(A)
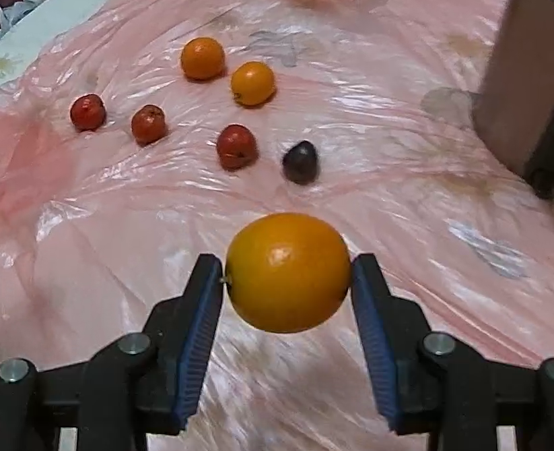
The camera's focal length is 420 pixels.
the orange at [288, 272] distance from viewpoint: 0.11 m
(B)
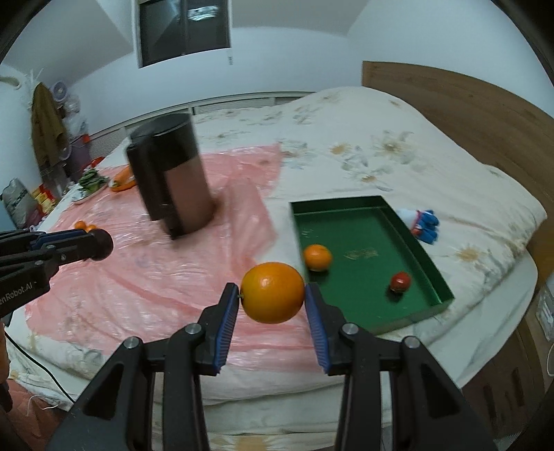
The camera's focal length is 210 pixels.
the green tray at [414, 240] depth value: 0.33 m
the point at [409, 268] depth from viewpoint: 0.31 m
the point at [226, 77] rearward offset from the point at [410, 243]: 1.28 m
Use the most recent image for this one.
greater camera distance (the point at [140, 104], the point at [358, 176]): The point at [140, 104]
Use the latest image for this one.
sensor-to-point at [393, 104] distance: 0.72 m
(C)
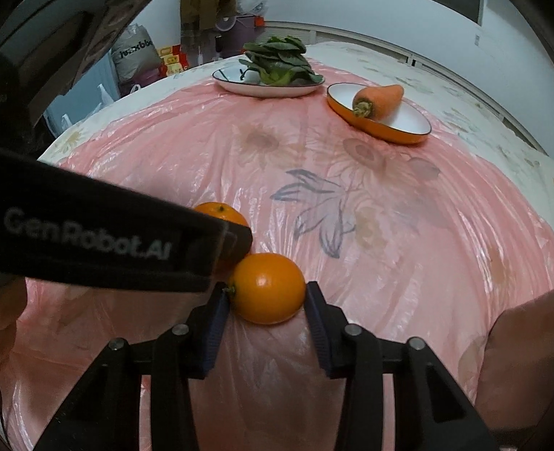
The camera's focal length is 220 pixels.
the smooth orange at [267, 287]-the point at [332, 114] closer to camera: The smooth orange at [267, 287]
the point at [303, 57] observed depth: 0.28 m
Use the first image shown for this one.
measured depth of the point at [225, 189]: 0.30 m
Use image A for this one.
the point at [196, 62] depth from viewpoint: 0.38 m
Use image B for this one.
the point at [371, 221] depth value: 0.43 m
